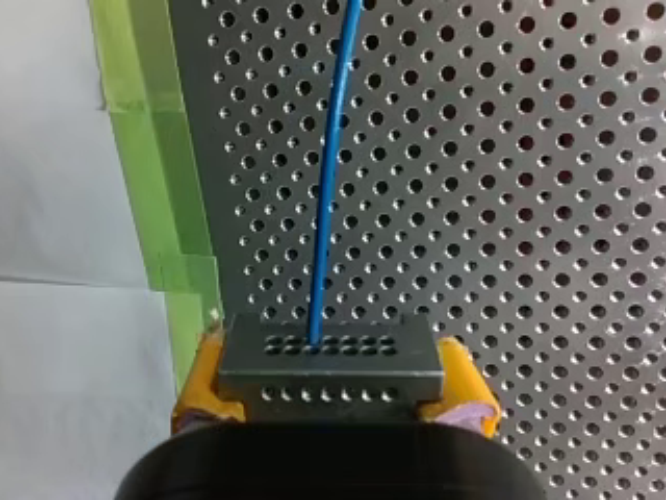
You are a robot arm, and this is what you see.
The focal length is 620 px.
How far is point (598, 384) from me, looking through this camera in cm? No need to be exact.
=> 38 centimeters
what is distance between point (598, 384) and point (448, 240)
I need it in cm. No need to be exact.
=> 13 centimeters
Depth of point (150, 367) from the viewer in cm? No need to be exact.
=> 45 centimeters
distance point (90, 234) and point (275, 165)
I need it in cm. No need to be exact.
=> 14 centimeters
From the camera, how far is point (275, 165) in cm? No need to be exact.
=> 38 centimeters
How far into the scene is point (479, 67), counting from the camera in cm? No need to be exact.
=> 34 centimeters
I'd like the distance from the camera to point (448, 240). I need it in cm. No need to be exact.
=> 37 centimeters
